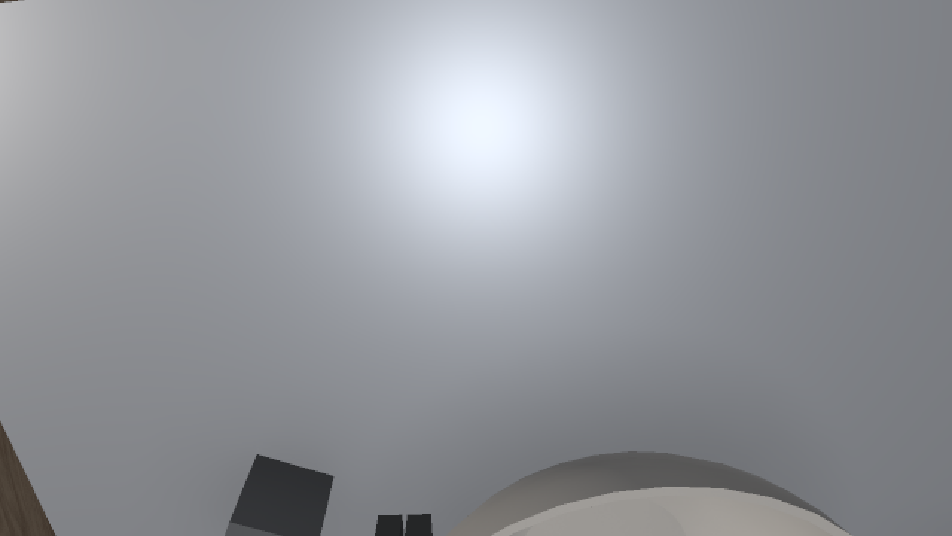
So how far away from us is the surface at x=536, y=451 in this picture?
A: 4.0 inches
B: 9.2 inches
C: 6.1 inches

B

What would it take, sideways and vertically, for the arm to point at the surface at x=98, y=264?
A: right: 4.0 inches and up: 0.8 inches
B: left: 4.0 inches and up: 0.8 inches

B

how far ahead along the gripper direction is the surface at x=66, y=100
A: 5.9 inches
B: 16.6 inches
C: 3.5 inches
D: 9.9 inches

C

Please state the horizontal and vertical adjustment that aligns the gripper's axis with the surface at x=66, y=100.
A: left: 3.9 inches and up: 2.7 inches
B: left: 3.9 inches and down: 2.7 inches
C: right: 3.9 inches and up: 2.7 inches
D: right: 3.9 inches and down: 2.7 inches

A

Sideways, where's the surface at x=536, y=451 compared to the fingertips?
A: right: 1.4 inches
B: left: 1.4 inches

A

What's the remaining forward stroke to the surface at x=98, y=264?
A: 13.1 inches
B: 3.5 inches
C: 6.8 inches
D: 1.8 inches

B

